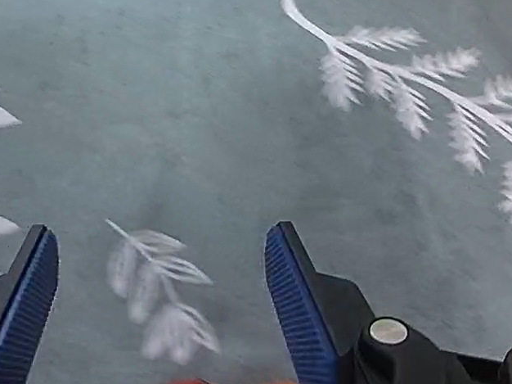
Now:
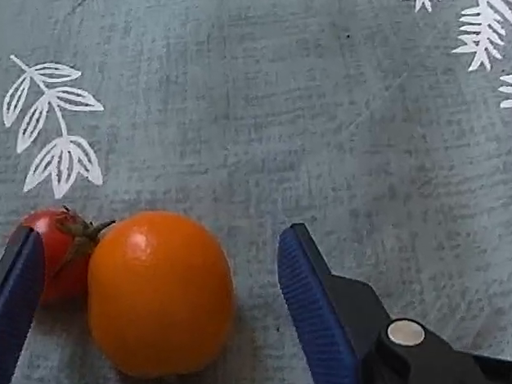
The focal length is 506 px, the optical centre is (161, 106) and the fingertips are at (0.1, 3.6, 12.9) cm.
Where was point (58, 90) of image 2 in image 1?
[163, 260]
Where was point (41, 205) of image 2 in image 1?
[170, 373]
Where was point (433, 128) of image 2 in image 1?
[485, 282]
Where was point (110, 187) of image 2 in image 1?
[226, 354]
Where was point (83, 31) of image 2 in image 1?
[178, 199]
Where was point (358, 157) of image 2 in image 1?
[427, 315]
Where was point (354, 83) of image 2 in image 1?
[423, 249]
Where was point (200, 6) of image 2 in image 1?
[285, 175]
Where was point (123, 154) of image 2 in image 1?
[233, 322]
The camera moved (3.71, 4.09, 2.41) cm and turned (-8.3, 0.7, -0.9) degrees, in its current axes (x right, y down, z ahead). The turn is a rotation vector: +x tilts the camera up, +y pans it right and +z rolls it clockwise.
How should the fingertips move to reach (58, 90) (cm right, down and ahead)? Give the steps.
Same point in image 1: (163, 260)
Lens distortion: small
Corrected for the turn = (163, 260) rotated by (8.3, -0.7, 0.9) degrees = (155, 183)
Shift in x = 155 − 58 = 97 px
Pixels from centre = 155 − 161 = -6 px
Depth = (focal length × move right − pixels from centre × move ahead) / shift = (506 × 3.71 − (-6) × 2.41) / 97 = (1877.26 − (-14.46)) / 97 = 1891.72 / 97 = 19.5 cm
Right of the camera = (x − centre x) × depth / focal length = (58 − 161) × 19.5 / 506 = -4.0 cm
Down from the camera = (y − centre y) × depth / focal length = (90 − 106) × 19.5 / 506 = -0.6 cm
Offset = (right, down, depth) − fingertips = (-4.0, -0.6, 19.5) − (0.1, 3.6, 12.9) = (-4.1, -4.2, 6.6) cm
Between the fingers? no
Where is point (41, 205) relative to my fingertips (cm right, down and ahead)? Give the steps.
Same point in image 1: (170, 373)
Lens distortion: significant, but it mostly cancels in the depth
Corrected for the turn = (170, 373) rotated by (8.3, -0.7, 0.9) degrees = (160, 285)
Shift in x = 160 − 41 = 119 px
Pixels from centre = 160 − 161 = -1 px
Depth = (focal length × move right − pixels from centre × move ahead) / shift = (506 × 3.71 − (-1) × 2.41) / 119 = (1877.26 − (-2.41)) / 119 = 1879.67 / 119 = 15.8 cm
Right of the camera ≈ -3.9 cm
Down from the camera ≈ 3.2 cm
Offset = (right, down, depth) − fingertips = (-3.9, 3.2, 15.8) − (0.1, 3.6, 12.9) = (-4.0, -0.4, 2.9) cm
Between the fingers? no
